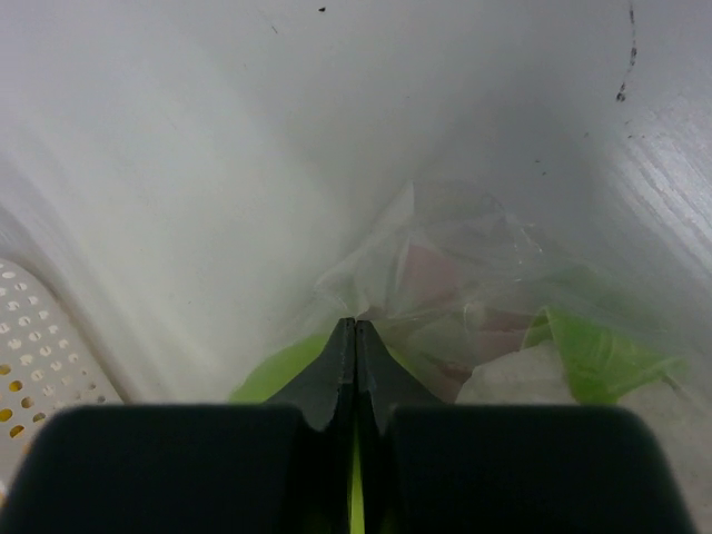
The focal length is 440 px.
The scene depth at the surface at 187,323 is 25 cm.
Of the surface at 46,115 and the surface at 468,276, the one with the larger depth is the surface at 46,115.
In this photo, of the surface at 673,106 and the surface at 409,35, the one closer to the camera is the surface at 673,106.
The scene depth at the surface at 641,215 is 13 cm.
From where the picture was taken, the surface at 356,270 is about 18 cm away.
Taking depth into account, the surface at 468,276 and the surface at 673,106 are 8 cm apart.
